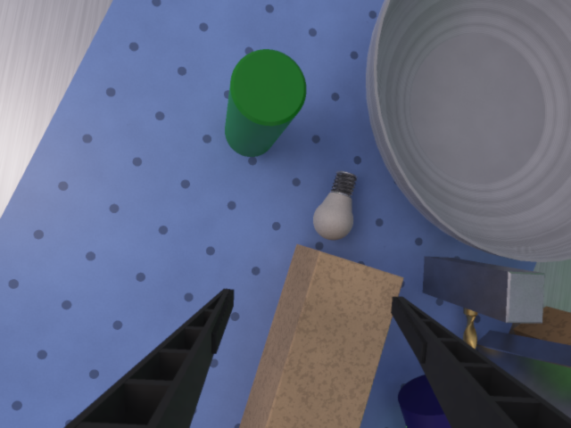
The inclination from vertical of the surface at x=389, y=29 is 44°.
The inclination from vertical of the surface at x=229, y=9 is 90°.
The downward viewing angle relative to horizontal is 80°.
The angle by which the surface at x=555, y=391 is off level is 78°.
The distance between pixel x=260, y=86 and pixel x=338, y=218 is 98 mm.
